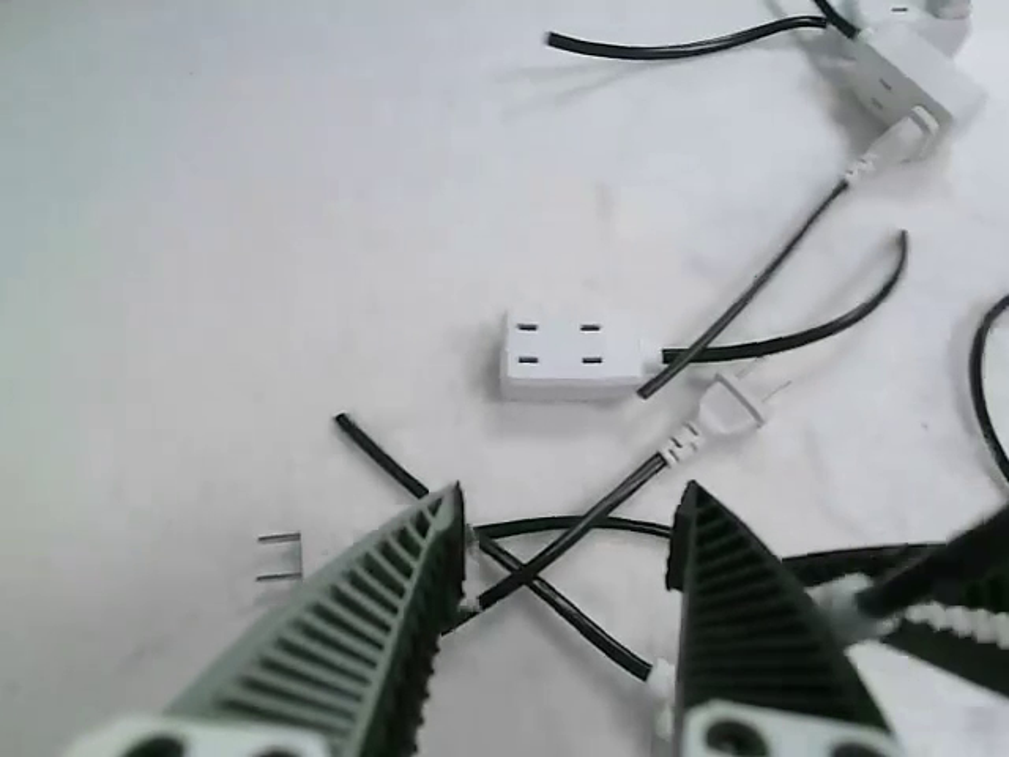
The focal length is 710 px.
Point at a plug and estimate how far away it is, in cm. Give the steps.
Position in the image: (587, 358)
Opposite edges: (502, 356), (659, 359)
Size in pixels = √((659 − 502)² + (359 − 356)²) = 157 px
Physical size ≈ 6.0 cm
Distance from the camera = focal length × physical size ÷ size in pixels = 710 × 6.0 ÷ 157 = 27.1 cm
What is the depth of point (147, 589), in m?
0.242
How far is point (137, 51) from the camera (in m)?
0.334
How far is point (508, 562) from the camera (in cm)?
23.3
